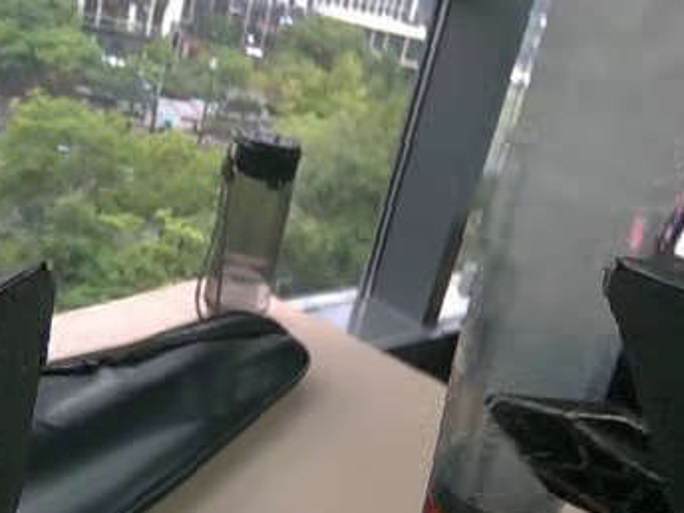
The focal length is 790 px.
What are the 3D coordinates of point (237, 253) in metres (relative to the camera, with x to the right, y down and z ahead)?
(-0.097, -0.003, 0.716)

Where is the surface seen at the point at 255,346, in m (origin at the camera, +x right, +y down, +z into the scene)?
(-0.074, 0.076, 0.660)

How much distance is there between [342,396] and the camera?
0.70m

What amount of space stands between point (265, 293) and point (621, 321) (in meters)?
0.66

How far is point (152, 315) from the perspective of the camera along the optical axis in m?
0.70

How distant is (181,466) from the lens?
500 millimetres

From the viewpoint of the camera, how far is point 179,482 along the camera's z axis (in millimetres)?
496

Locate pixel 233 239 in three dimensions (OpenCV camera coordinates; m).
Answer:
(-0.100, -0.016, 0.711)

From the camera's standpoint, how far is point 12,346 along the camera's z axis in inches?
3.33

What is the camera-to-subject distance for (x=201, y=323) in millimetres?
671

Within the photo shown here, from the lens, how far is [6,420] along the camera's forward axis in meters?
0.08

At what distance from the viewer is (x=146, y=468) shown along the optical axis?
483 millimetres

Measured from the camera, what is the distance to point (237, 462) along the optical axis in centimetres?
55.4
